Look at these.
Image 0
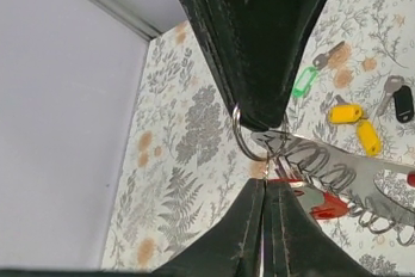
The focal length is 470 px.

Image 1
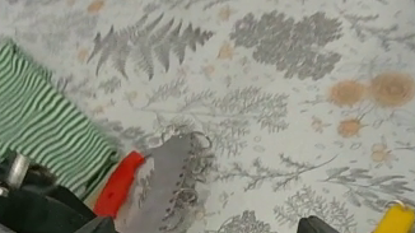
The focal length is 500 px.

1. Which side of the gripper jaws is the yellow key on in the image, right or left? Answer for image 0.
right
